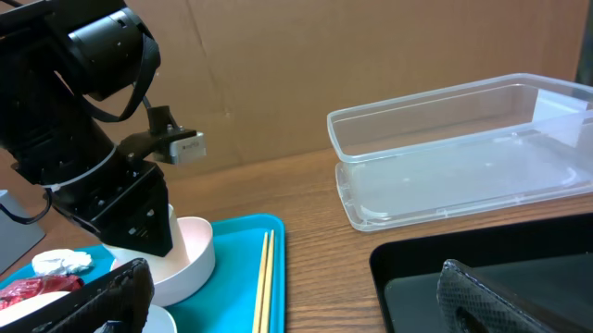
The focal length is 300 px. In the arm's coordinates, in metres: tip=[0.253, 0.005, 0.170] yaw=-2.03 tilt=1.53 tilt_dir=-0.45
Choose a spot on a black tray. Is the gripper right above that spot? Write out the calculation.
Black tray: at (547, 283)
Spot straight below the gripper: below the picture
Gap right in the picture ≈ 0.189 m
Gap up in the picture ≈ 0.121 m
Picture right, in the arm's axes = (cos(yaw), sin(yaw)) = (cos(-2.03), sin(-2.03)) = (-0.443, -0.896)
Picture up, in the arm's axes = (-sin(yaw), cos(yaw)) = (0.896, -0.443)
Move = gap right * picture right + gap up * picture up = 0.189 * (-0.443, -0.896) + 0.121 * (0.896, -0.443) = (0.025, -0.223) m
New position = tip + move = (0.253, 0.005) + (0.025, -0.223) = (0.278, -0.218) m
Distance to move = sqrt(0.025^2 + (-0.223)^2) = 0.224 m
Lined up (within 0.02 m)? 0.224 >= 0.02, so no
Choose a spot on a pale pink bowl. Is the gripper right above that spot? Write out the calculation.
Pale pink bowl: at (193, 252)
Spot straight below the gripper: below the picture
Gap right in the picture ≈ -0.160 m
Gap up in the picture ≈ 0.206 m
Picture right, in the arm's axes = (cos(yaw), sin(yaw)) = (cos(-2.03), sin(-2.03)) = (-0.443, -0.896)
Picture up, in the arm's axes = (-sin(yaw), cos(yaw)) = (0.896, -0.443)
Move = gap right * picture right + gap up * picture up = -0.160 * (-0.443, -0.896) + 0.206 * (0.896, -0.443) = (0.255, 0.052) m
New position = tip + move = (0.253, 0.005) + (0.255, 0.052) = (0.508, 0.057) m
Distance to move = sqrt(0.255^2 + 0.052^2) = 0.260 m
Lined up (within 0.02 m)? 0.260 >= 0.02, so no
